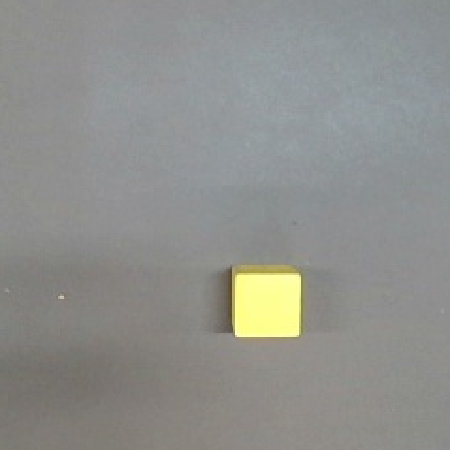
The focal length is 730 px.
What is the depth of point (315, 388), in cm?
61.2
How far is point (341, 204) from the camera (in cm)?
59.4
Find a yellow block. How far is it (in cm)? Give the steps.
Pixel: (266, 292)
Edges: (267, 266), (267, 336)
Span in the image = 336 - 266 = 70 px
Real span: about 5.3 cm
Distance from the camera = focal length * real span / span in the image = 730 * 5.3 / 70 = 55.3 cm
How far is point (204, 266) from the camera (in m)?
0.60
